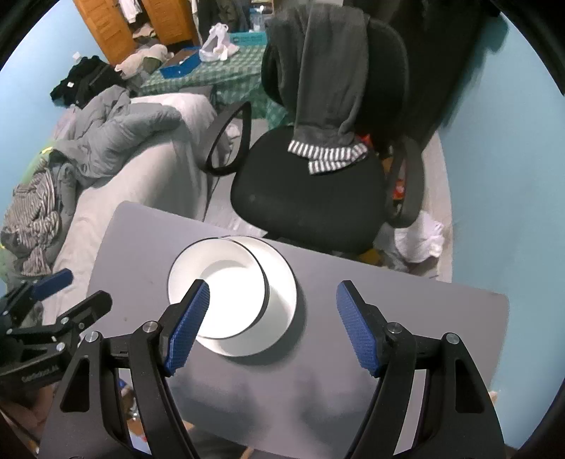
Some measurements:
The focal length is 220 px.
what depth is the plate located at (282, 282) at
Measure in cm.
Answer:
About 28.8 centimeters from the camera.
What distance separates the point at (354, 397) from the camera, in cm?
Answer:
25.4 centimeters, roughly.
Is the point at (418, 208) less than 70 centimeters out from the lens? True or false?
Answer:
True
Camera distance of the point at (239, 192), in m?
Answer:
Somewhere near 0.643 meters.
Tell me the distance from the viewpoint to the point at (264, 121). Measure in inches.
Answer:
Looks like 52.3 inches.
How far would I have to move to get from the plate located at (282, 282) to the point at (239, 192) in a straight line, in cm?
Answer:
roughly 41.6 centimeters
